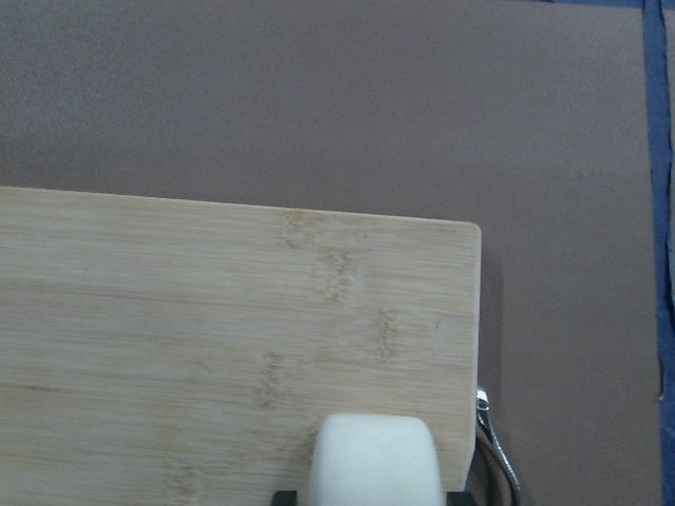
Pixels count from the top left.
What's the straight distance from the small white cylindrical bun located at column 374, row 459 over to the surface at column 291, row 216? roughly 0.088 meters
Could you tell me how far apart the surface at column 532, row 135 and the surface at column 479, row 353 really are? roughly 0.092 meters
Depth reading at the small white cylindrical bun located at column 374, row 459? roughly 0.140 meters
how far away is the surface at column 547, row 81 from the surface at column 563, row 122 roughly 0.019 meters
